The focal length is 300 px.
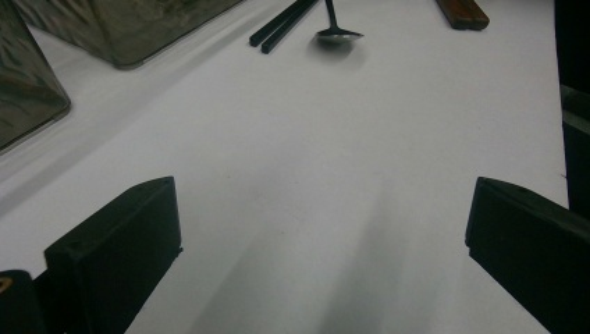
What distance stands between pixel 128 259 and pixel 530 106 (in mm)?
267

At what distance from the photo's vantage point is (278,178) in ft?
0.515

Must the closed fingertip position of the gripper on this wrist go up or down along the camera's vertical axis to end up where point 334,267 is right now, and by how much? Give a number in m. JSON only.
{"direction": "down", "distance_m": 0.036}

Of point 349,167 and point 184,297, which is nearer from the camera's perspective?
point 184,297

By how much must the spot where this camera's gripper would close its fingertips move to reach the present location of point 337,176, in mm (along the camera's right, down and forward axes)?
(13, -3, 48)

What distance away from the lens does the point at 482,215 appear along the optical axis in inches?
2.93

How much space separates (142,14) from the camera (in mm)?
184

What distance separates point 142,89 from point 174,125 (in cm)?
3.8

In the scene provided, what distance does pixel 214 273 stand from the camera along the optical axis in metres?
0.125

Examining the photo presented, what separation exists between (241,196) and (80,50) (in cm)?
15.8

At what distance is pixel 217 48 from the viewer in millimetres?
219

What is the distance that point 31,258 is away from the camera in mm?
120

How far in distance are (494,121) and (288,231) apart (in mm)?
164

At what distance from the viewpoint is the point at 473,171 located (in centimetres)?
17.4

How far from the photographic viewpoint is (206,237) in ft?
0.439

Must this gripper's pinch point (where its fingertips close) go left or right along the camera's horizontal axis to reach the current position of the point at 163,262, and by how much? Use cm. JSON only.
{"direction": "left", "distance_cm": 4.6}

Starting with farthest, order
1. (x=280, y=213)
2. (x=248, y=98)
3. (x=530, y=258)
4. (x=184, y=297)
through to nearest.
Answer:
(x=248, y=98), (x=280, y=213), (x=184, y=297), (x=530, y=258)

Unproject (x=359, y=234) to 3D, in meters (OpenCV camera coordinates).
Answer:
(0.031, 0.032, 0.143)

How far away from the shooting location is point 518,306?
0.130 meters

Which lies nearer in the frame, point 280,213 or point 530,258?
point 530,258

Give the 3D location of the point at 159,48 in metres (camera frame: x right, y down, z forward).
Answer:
(-0.092, -0.081, 0.205)

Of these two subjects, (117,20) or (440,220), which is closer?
(440,220)

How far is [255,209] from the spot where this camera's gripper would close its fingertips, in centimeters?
4.4

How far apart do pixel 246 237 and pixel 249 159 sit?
4.4cm

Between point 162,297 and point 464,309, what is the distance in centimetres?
12.4

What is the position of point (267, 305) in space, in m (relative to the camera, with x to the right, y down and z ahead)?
(-0.011, 0.055, 0.120)

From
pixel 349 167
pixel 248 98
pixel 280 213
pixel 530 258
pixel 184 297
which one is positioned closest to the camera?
pixel 530 258
